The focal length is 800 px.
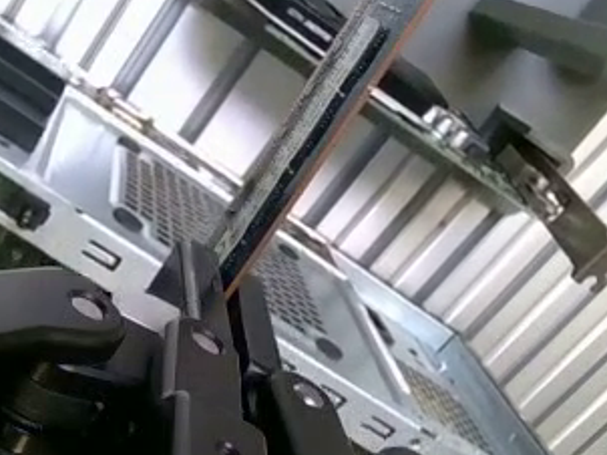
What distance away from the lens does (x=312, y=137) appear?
0.14m

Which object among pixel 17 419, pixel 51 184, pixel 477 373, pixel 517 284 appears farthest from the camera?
pixel 517 284

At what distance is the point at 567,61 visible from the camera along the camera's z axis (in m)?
0.33

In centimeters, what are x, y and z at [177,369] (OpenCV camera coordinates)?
(-1.7, 1.9, 10.4)

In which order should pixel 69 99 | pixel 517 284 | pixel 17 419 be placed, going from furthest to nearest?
pixel 517 284
pixel 69 99
pixel 17 419

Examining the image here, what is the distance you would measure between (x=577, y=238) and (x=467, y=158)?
53 millimetres

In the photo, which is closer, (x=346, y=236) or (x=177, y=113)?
(x=177, y=113)

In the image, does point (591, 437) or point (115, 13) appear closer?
point (115, 13)

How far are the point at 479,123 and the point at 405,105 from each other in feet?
0.32

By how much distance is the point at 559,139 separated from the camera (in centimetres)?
42.1

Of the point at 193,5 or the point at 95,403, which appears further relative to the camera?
the point at 193,5

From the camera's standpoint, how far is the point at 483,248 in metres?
0.44

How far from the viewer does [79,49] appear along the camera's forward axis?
0.36 m

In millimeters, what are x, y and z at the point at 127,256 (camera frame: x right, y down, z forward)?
(-51, 8, 226)

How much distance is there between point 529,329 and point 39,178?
12.81 inches

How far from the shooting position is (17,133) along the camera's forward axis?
0.735ft

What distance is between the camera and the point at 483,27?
39.0 cm

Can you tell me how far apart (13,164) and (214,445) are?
5.82 inches

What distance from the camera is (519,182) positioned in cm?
36.3

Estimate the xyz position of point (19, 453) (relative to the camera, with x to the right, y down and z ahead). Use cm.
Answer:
(-3.6, 2.9, 9.5)

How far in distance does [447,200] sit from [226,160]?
4.58 inches

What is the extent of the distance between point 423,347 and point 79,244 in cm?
25.0

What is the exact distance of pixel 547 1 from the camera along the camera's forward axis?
394 millimetres
